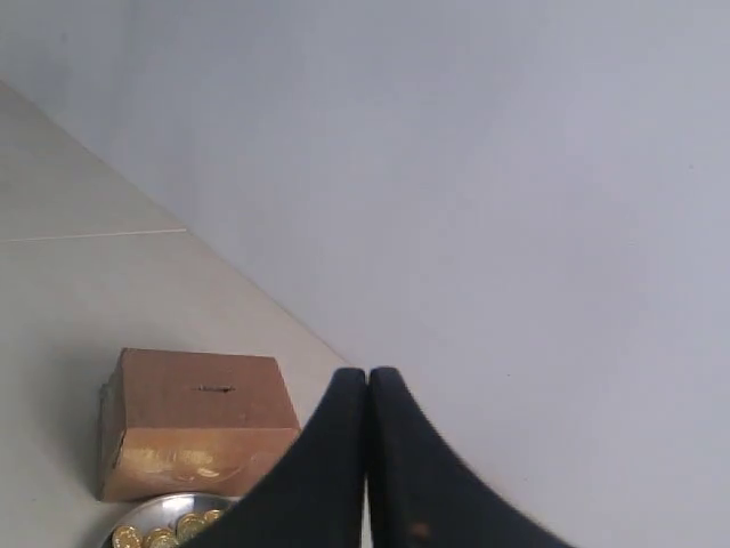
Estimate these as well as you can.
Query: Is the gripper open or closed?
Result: The gripper looks closed, with its two dark fingers nearly together.
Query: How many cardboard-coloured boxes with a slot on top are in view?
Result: Just one
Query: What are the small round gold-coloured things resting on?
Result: A silver metal plate
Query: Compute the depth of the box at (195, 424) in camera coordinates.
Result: 0.602 m
